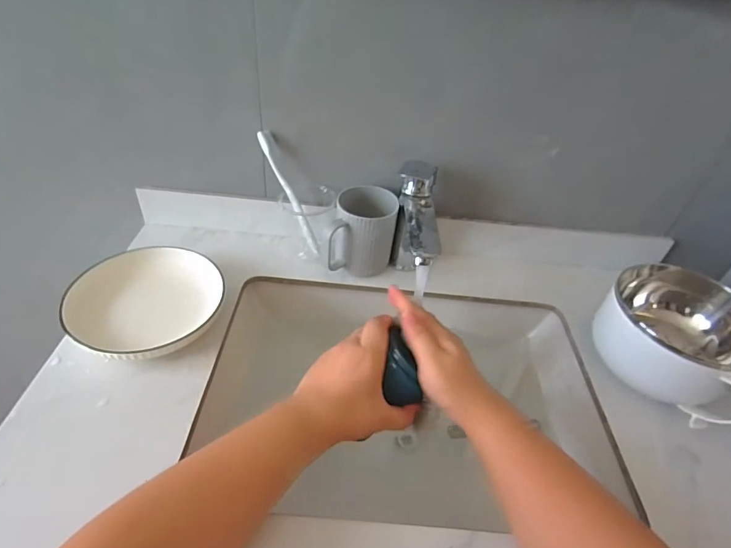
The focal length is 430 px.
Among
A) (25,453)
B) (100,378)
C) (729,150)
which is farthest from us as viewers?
(729,150)

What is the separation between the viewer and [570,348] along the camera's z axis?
0.565 m

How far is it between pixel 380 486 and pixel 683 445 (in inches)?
12.93

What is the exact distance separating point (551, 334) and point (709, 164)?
0.993 ft

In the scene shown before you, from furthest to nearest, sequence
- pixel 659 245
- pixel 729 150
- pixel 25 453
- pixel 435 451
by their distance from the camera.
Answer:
pixel 659 245 → pixel 729 150 → pixel 435 451 → pixel 25 453

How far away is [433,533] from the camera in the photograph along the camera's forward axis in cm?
37.7

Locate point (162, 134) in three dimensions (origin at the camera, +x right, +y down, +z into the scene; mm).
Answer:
(-304, -209, 642)

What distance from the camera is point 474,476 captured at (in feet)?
1.508

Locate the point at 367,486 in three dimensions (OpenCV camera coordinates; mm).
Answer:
(2, 231, 466)

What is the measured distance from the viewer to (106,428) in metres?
0.419

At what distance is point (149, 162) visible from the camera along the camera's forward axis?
0.666 metres

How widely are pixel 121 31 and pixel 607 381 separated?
2.422 feet

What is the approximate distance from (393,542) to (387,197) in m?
0.410

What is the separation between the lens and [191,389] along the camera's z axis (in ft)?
1.497

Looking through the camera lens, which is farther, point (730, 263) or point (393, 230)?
point (730, 263)

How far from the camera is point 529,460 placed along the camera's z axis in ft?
1.198

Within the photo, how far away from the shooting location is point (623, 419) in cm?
47.4

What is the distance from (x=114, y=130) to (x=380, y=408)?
0.560 meters

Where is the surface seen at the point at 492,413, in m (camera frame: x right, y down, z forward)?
(0.114, 0.126, 0.389)

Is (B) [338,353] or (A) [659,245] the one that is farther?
(A) [659,245]

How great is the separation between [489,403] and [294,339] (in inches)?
13.50

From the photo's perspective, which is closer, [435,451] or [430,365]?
[430,365]

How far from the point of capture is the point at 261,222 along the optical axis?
0.657 m
